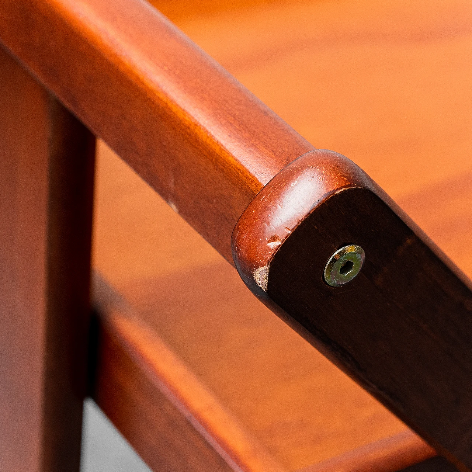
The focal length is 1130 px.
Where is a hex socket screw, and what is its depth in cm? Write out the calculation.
Location: (344, 265)
Edge pixels: (326, 283), (361, 247)
Size in pixels = sqrt((361 - 326)^2 + (283 - 247)^2) = 50 px
Actual size: about 1.4 cm
Distance = focal length * actual size / size in pixels = 1130 * 1.4 / 50 = 31.6 cm
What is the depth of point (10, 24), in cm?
42.0
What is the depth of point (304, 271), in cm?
32.2
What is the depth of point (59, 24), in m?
0.393
